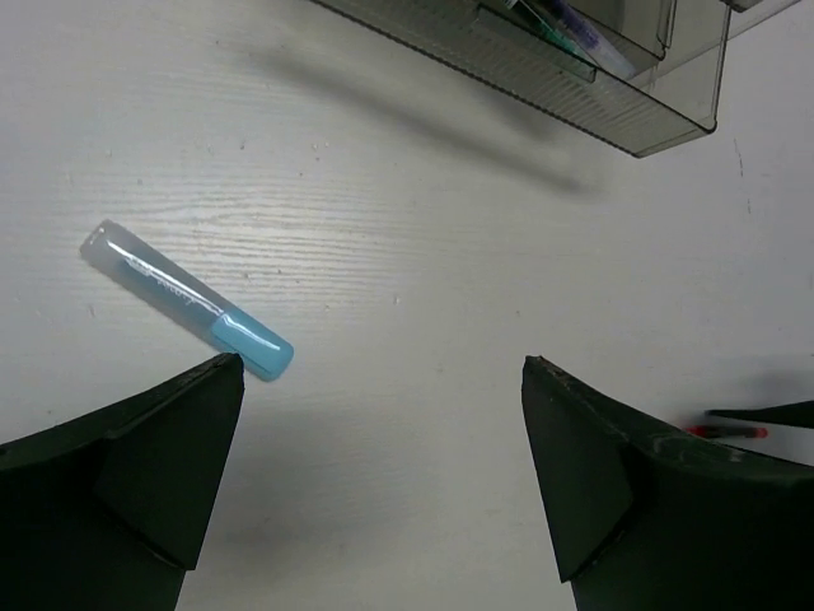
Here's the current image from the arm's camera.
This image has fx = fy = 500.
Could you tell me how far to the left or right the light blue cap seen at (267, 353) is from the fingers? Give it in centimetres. Left 6 cm.
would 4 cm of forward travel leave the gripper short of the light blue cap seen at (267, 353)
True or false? True.
